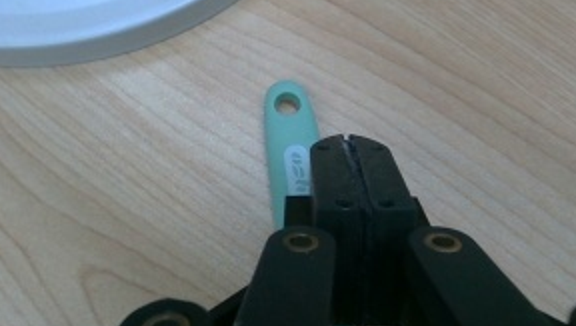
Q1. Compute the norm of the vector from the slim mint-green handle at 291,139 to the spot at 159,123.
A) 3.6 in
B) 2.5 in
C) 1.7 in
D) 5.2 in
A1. C

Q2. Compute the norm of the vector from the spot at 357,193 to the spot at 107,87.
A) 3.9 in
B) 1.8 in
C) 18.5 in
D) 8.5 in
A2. A

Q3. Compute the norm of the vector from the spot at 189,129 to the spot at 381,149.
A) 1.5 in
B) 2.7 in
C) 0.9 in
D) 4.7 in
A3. B

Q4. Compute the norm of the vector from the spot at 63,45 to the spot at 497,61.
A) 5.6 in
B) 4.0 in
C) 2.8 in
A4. A

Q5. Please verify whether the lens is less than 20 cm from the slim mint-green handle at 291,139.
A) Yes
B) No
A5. A

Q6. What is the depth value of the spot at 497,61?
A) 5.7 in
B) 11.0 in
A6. A

